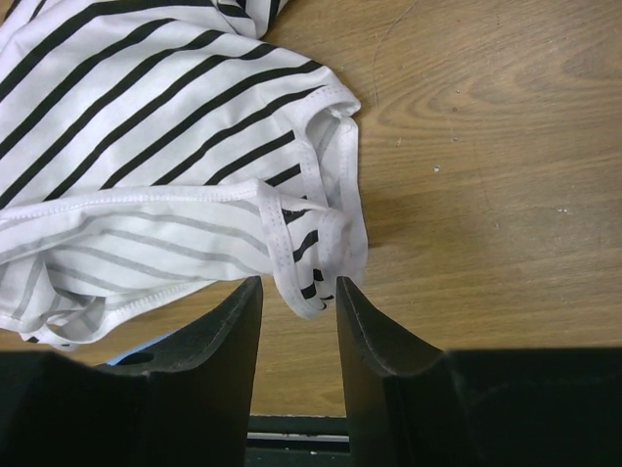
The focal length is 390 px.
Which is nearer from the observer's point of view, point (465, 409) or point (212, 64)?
point (465, 409)

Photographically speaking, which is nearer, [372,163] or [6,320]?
[372,163]

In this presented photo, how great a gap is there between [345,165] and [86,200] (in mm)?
157

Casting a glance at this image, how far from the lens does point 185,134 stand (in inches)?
8.80

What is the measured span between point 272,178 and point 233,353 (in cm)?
13.9

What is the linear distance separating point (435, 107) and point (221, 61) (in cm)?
11.6

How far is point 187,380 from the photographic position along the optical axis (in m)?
0.06

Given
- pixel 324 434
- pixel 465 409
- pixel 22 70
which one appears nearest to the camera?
pixel 465 409

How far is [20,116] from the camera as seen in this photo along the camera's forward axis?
21.8 centimetres

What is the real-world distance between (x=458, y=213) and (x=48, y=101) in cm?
23.9

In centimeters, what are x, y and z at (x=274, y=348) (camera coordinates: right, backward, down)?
(-2.6, -26.8, 8.0)

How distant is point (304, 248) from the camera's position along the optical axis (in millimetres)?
166

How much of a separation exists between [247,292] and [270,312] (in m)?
0.14

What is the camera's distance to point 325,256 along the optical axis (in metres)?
0.17

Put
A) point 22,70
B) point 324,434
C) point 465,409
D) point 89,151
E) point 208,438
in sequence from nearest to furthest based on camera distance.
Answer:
point 465,409 < point 208,438 < point 22,70 < point 89,151 < point 324,434

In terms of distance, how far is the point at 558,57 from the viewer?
178 mm

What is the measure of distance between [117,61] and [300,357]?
8.27 inches

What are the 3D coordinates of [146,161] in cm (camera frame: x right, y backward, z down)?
(-9.9, -23.0, -4.3)

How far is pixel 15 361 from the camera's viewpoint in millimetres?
34

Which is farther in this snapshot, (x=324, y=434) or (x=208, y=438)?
(x=324, y=434)

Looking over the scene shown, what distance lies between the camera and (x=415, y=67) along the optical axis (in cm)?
19.8

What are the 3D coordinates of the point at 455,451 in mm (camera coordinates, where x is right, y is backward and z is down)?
(13, -35, 20)

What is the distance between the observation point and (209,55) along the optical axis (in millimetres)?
203
